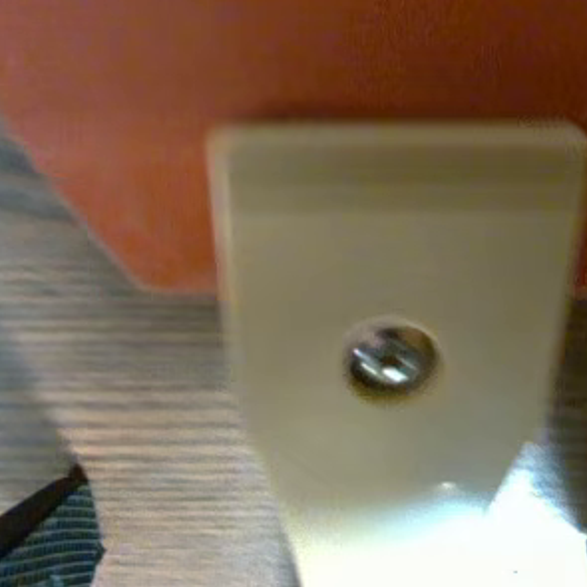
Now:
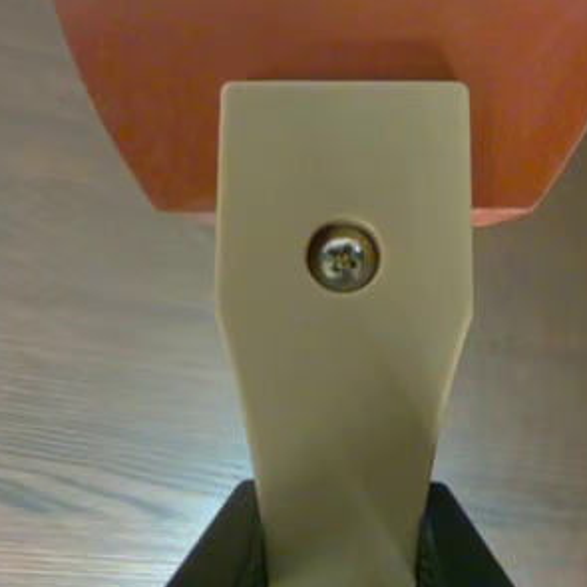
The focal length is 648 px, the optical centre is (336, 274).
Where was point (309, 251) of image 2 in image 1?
moved
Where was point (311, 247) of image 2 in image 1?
moved
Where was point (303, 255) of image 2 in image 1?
moved
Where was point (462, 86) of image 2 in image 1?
moved
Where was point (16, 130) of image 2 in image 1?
out of view
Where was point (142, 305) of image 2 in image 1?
out of view
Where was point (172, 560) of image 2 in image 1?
out of view
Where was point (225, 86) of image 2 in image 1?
moved
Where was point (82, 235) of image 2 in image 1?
out of view
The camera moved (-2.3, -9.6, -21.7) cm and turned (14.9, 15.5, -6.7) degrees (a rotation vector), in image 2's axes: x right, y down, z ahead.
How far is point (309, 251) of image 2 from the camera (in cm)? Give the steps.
Match in image 1: it moved, so can't triangulate
Depth ≈ 8.1 cm
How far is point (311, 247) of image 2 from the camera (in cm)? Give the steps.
Match in image 1: it moved, so can't triangulate
Depth ≈ 8.1 cm
